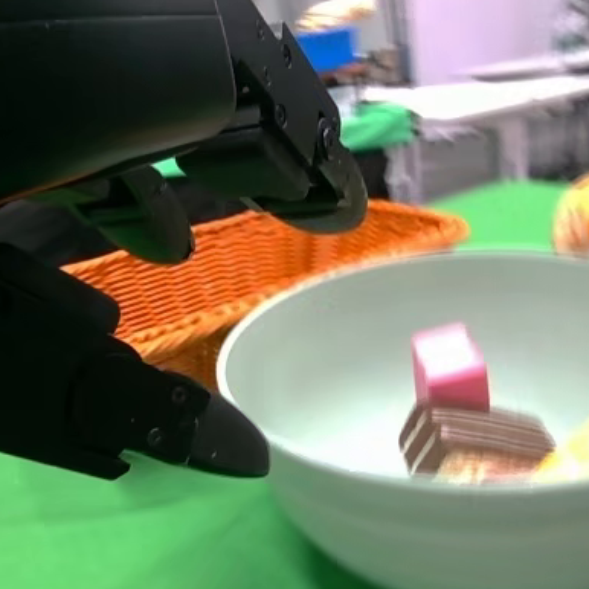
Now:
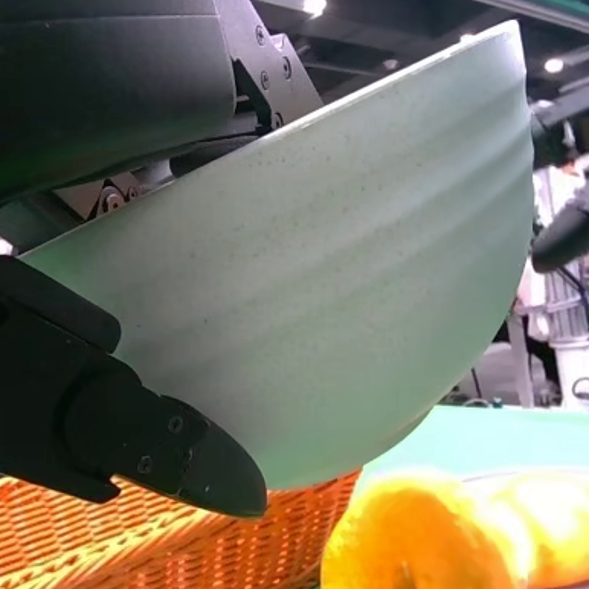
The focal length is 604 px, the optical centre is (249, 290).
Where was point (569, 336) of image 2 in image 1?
out of view
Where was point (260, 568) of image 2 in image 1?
hidden
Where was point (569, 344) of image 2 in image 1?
out of view
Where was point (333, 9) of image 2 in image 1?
out of view
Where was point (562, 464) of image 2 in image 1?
out of view
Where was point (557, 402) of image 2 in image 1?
out of view
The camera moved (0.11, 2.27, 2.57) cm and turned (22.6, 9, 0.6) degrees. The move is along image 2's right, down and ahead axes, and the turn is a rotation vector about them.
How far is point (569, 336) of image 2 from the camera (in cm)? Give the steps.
Match in image 1: out of view, so can't triangulate
Estimated depth ≈ 240.3 cm
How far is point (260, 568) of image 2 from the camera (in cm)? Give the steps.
Match in image 1: hidden, so can't triangulate
Estimated depth ≈ 34.0 cm
